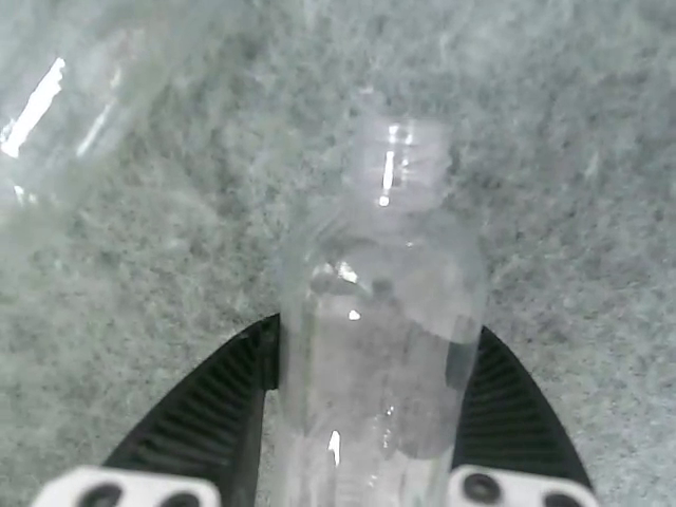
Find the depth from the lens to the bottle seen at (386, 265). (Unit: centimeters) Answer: 12.1 centimeters
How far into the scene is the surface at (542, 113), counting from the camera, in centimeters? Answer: 11.7 centimeters
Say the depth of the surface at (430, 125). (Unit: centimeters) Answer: 11.7 centimeters
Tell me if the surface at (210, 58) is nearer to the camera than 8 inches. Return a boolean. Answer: true
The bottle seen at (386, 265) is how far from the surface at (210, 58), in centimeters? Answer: 6.4 centimeters
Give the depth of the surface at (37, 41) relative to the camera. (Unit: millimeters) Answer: 107 millimeters
